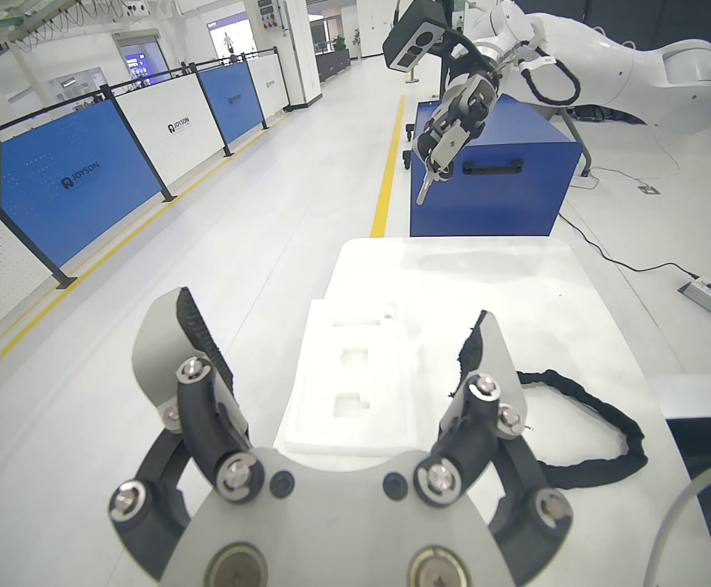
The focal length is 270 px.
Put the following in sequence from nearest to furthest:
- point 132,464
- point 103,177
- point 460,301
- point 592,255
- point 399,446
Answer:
1. point 399,446
2. point 460,301
3. point 132,464
4. point 592,255
5. point 103,177

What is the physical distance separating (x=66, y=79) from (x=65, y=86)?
0.378 ft

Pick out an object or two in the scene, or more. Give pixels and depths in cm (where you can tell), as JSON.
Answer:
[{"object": "key", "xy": [425, 188]}, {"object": "blue cabinet", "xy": [499, 178], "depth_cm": 68.1}, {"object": "lock", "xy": [603, 434], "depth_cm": 35.6}]

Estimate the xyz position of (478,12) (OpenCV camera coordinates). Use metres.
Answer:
(0.191, -0.393, 0.330)

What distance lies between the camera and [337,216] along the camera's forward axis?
7.017 ft

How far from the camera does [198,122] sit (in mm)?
3367

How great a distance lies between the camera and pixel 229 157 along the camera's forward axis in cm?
389.7

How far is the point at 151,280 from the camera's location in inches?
75.52

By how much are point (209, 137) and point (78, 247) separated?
2.286 m

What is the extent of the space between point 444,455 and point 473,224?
2.763ft

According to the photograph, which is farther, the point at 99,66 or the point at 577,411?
the point at 99,66

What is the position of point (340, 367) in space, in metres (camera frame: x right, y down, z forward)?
(0.001, 0.124, 0.476)

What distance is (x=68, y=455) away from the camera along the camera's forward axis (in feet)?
3.467

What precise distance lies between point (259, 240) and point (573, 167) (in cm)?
188.4

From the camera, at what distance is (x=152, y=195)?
2847mm

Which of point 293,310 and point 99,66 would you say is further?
point 99,66

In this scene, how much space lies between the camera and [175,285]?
1829 mm

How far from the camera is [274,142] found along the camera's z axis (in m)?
3.988
